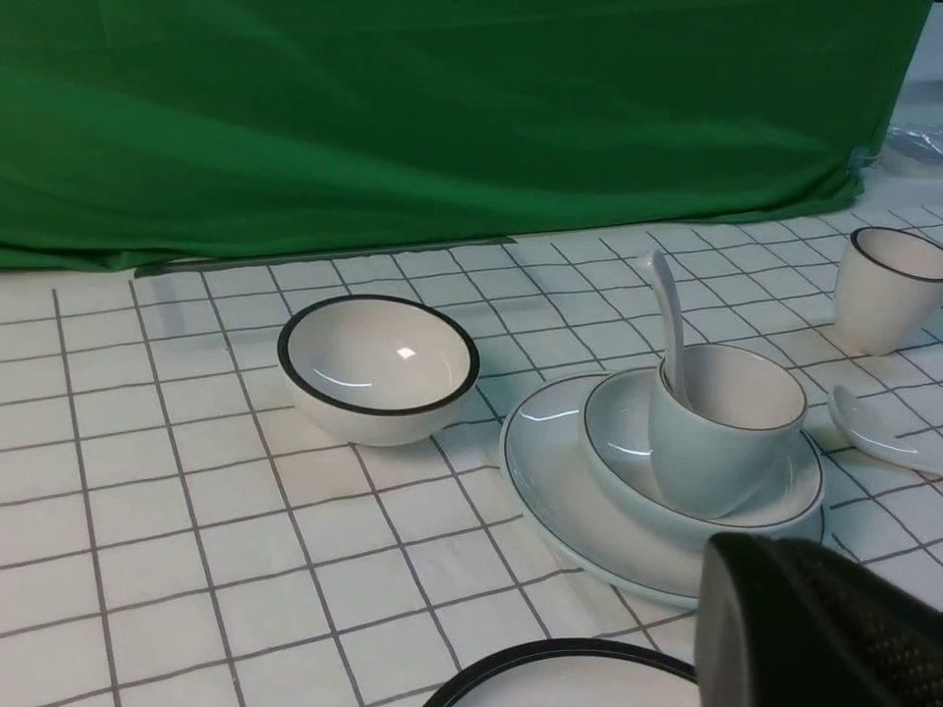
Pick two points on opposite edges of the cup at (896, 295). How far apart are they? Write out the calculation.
Physical span ≈ 8.8 cm
Opposite edges: (889, 351), (906, 232)
Apparent span = √((906 - 889)² + (351 - 232)²) = 120 px
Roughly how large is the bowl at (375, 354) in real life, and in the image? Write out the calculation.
Physical span ≈ 10.8 cm
Opposite edges: (282, 370), (478, 370)
Apparent span = 478 - 282 = 196 px
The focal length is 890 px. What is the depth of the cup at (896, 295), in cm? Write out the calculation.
Depth = focal length · physical span / apparent span = 890 · 8.8 / 120 = 65.3 cm
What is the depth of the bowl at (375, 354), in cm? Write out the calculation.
Depth = focal length · physical span / apparent span = 890 · 10.8 / 196 = 49.0 cm
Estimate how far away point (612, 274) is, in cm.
70.3
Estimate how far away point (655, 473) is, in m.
0.493
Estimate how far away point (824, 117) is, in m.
0.805
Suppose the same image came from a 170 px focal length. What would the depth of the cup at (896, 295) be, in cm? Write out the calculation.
Depth = focal length · physical span / apparent span = 170 · 8.8 / 120 = 12.5 cm
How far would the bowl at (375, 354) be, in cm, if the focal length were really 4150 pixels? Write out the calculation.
Depth = focal length · physical span / apparent span = 4150 · 10.8 / 196 = 228.7 cm
